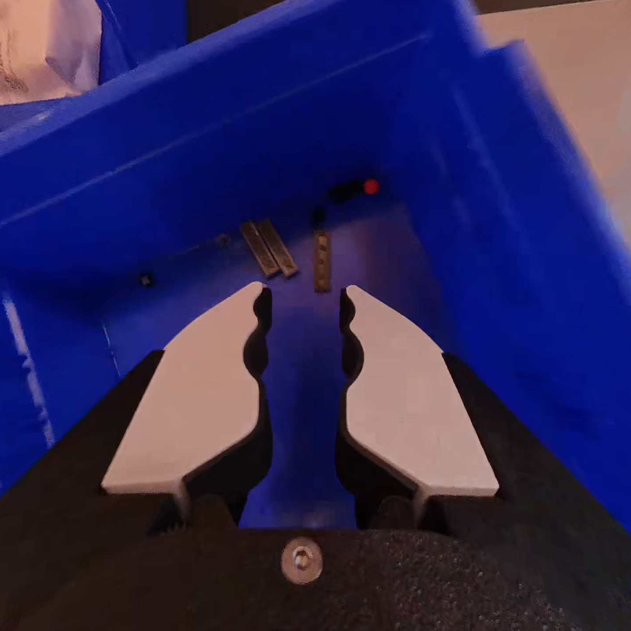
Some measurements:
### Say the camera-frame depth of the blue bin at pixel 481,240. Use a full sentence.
The z-distance from the camera to the blue bin at pixel 481,240 is 13.6 cm.

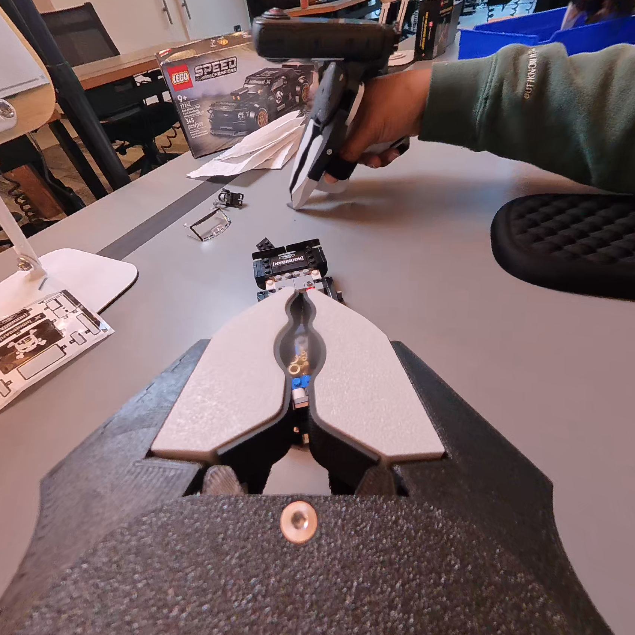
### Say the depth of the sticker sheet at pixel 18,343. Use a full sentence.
The z-distance from the camera to the sticker sheet at pixel 18,343 is 25.2 cm.

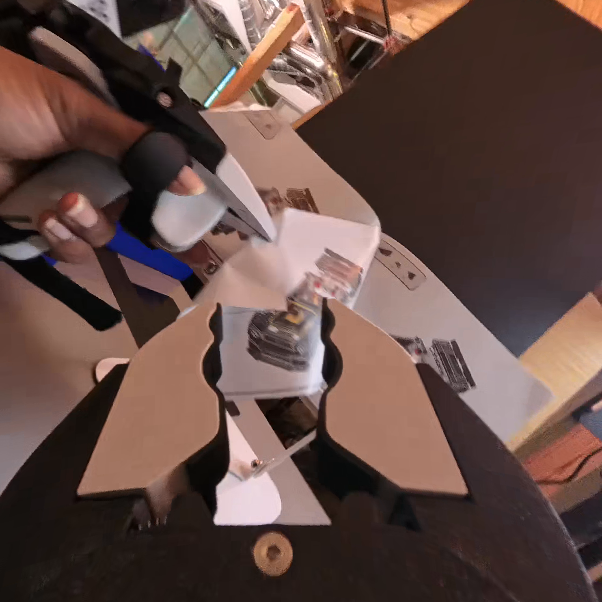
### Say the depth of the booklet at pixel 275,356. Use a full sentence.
The z-distance from the camera to the booklet at pixel 275,356 is 18.4 cm.

